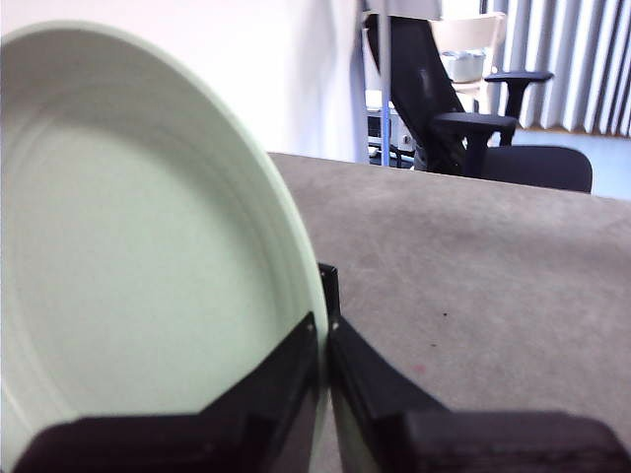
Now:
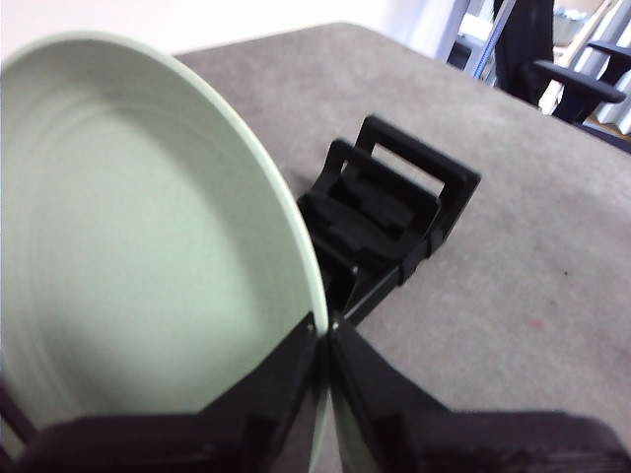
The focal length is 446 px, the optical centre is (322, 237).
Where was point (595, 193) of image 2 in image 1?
[473, 231]
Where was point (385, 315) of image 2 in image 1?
hidden
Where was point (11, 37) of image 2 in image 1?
out of view
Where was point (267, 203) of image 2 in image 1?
moved
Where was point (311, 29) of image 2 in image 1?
hidden
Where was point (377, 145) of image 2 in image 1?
hidden
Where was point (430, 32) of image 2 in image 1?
[338, 126]
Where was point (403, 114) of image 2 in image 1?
[303, 220]
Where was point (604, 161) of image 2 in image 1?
[483, 197]
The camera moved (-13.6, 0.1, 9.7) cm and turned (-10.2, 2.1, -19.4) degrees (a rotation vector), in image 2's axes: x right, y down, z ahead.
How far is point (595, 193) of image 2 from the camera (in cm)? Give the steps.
Same point in image 1: (473, 231)
Lens distortion: small
Without the rotation = (473, 231) rotated by (10.2, -2.1, 19.4) degrees = (463, 201)
Shift in x = 463 - 595 = -132 px
Pixels from centre = 463 - 322 = 141 px
Depth = (focal length · move right - pixels from centre · move ahead) / shift = (446 · (-13.6) - 141 · 9.7) / (-132) = (-6065.6 - 1367.7) / (-132) = -7433.3 / (-132) = 56.3 cm
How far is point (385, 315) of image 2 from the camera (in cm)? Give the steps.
Same point in image 1: hidden, so can't triangulate
Estimated depth ≈ 34.9 cm
